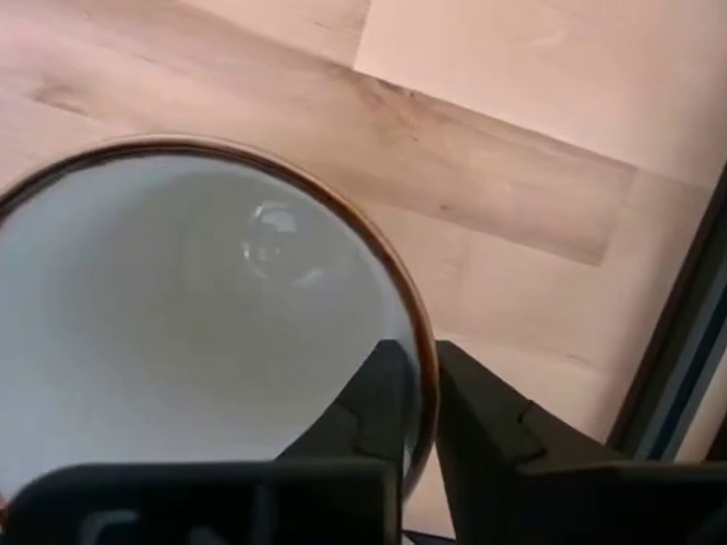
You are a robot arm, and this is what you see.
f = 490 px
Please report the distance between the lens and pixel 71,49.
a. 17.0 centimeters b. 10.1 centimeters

a

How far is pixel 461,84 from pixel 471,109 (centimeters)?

1.0 centimeters.

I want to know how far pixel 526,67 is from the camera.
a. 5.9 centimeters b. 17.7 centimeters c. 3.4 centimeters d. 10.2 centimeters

b

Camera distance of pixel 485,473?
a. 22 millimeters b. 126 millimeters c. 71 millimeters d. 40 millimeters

c

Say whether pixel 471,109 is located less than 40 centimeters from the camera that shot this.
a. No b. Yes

b

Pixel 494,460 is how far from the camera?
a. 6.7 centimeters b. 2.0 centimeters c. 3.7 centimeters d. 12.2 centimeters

a

